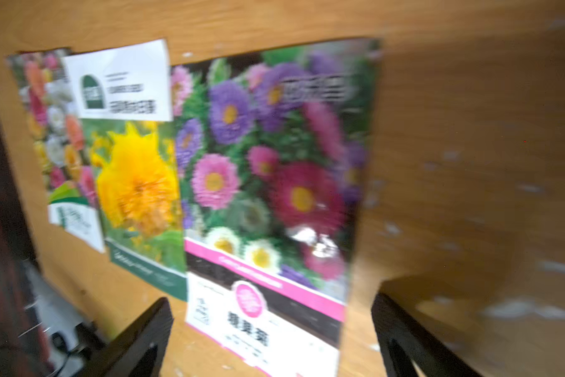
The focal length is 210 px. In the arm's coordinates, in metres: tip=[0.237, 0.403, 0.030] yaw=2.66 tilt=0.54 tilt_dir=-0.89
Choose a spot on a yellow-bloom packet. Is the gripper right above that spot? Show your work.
Yellow-bloom packet: pixel (138, 182)
Where the gripper would land: (289, 276)
Gap right in the image ≈ -0.128 m
Gap up in the image ≈ 0.033 m
Image right, in the arm's axes = (cos(yaw), sin(yaw)) = (cos(2.66), sin(2.66)) = (-0.886, 0.463)
Image up, in the arm's axes = (-sin(yaw), cos(yaw)) = (-0.463, -0.886)
Move = gap right × image right + gap up × image up = -0.128 × (-0.886, 0.463) + 0.033 × (-0.463, -0.886) = (0.098, -0.089) m
Target = tip + move = (0.237, 0.403) + (0.098, -0.089) = (0.335, 0.314) m
Distance to move = √(0.098² + (-0.089)²) = 0.132 m
Lined up (within 0.02 m)? 0.132 ≥ 0.02, so no
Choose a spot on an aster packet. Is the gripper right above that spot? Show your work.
Aster packet: pixel (272, 169)
Where the gripper would land: (289, 276)
Gap right in the image ≈ -0.011 m
Gap up in the image ≈ 0.054 m
Image right, in the arm's axes = (cos(yaw), sin(yaw)) = (cos(2.66), sin(2.66)) = (-0.886, 0.463)
Image up, in the arm's axes = (-sin(yaw), cos(yaw)) = (-0.463, -0.886)
Move = gap right × image right + gap up × image up = -0.011 × (-0.886, 0.463) + 0.054 × (-0.463, -0.886) = (-0.015, -0.053) m
Target = tip + move = (0.237, 0.403) + (-0.015, -0.053) = (0.222, 0.350) m
Distance to move = √((-0.015)² + (-0.053)²) = 0.055 m
Lined up (within 0.02 m)? 0.055 ≥ 0.02, so no
